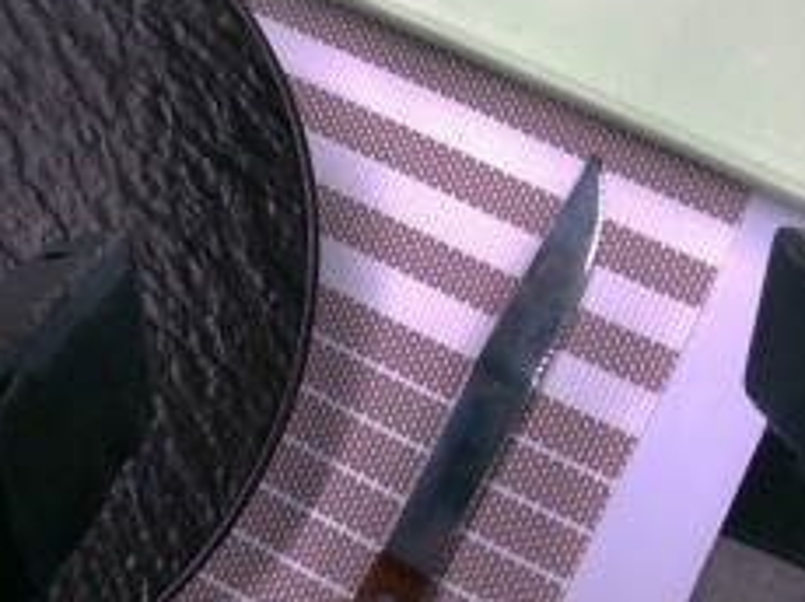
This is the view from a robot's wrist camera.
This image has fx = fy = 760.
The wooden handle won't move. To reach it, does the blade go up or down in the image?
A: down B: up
A: down
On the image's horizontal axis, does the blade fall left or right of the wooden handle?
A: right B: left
A: right
